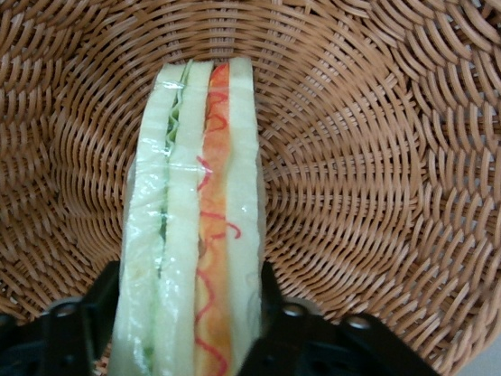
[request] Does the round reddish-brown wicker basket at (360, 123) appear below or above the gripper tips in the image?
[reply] Above.
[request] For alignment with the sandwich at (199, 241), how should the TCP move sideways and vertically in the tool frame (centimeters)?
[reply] Right 0.5 cm, up 3.1 cm.
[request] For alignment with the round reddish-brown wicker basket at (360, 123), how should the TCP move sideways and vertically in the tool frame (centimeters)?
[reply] Right 8.8 cm, up 6.9 cm.
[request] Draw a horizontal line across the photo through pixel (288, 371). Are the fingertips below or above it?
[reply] Above.
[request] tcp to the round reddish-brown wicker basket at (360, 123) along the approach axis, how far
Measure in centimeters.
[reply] Approximately 3.3 cm.
